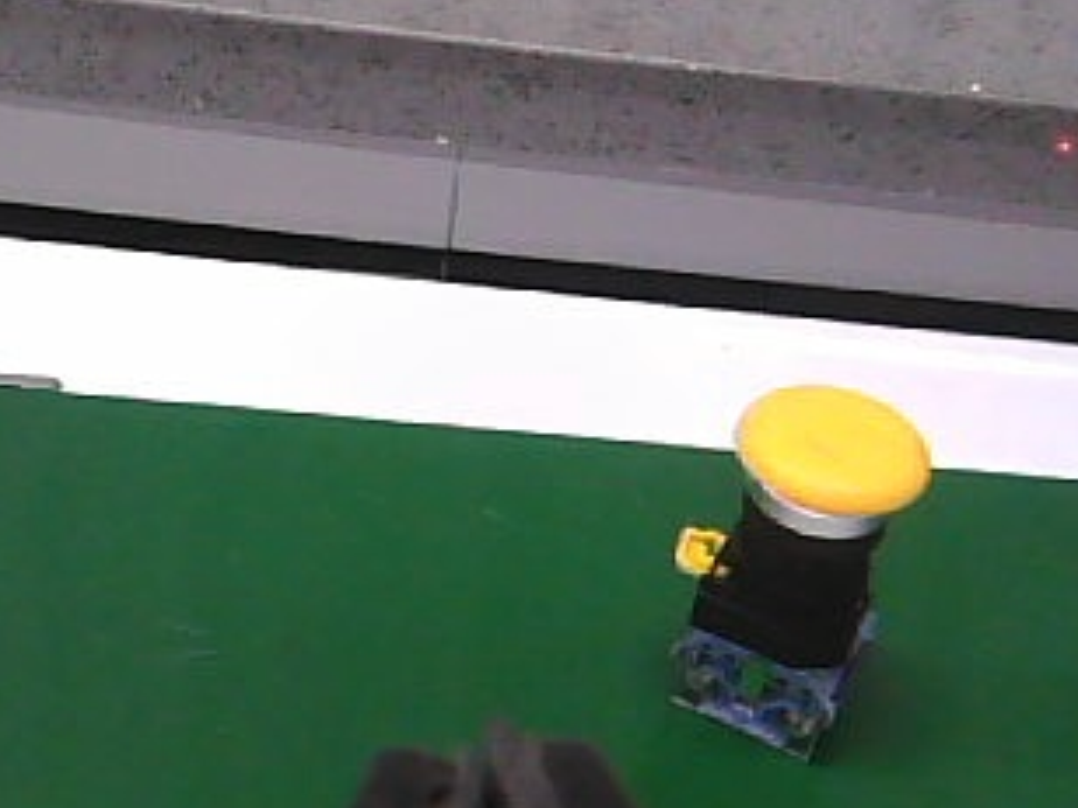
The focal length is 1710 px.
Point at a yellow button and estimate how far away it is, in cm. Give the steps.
Location: (831, 452)
Edge pixels: (736, 432), (928, 470)
Span in pixels = √((928 - 736)² + (470 - 432)²) = 196 px
Physical span ≈ 3.7 cm
Distance = focal length × physical span / span in pixels = 1710 × 3.7 / 196 = 32.3 cm
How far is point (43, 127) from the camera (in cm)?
60.2
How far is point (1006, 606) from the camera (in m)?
0.41
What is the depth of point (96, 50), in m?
0.57
